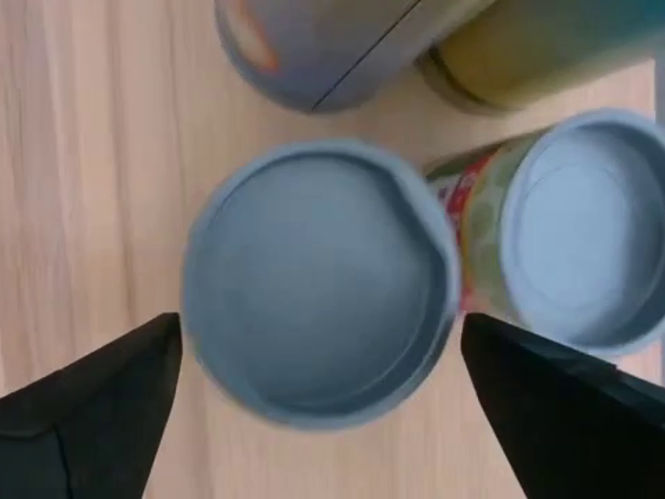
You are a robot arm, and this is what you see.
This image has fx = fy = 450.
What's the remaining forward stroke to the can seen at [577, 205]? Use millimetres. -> About 18 mm, forward only.
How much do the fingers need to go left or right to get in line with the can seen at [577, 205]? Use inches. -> Approximately 2.6 in right.
